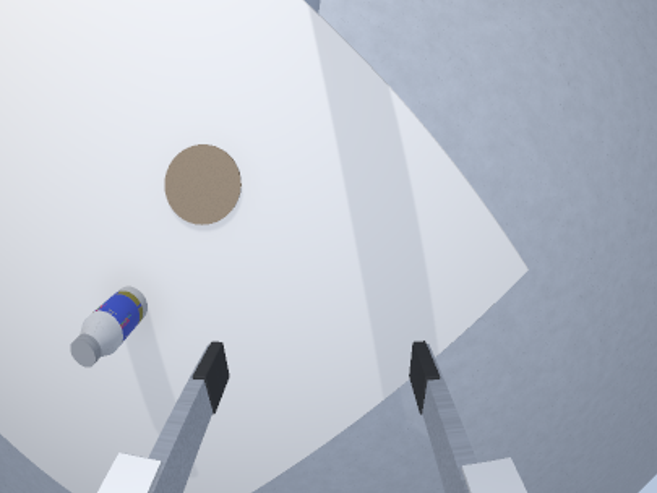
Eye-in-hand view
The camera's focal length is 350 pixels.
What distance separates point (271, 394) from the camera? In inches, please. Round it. 17 inches
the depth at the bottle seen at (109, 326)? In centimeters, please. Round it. 30 centimeters
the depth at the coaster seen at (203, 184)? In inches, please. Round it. 14 inches
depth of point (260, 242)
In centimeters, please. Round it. 38 centimeters
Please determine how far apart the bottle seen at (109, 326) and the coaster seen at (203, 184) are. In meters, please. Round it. 0.18 meters
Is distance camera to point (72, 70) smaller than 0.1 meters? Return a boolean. false
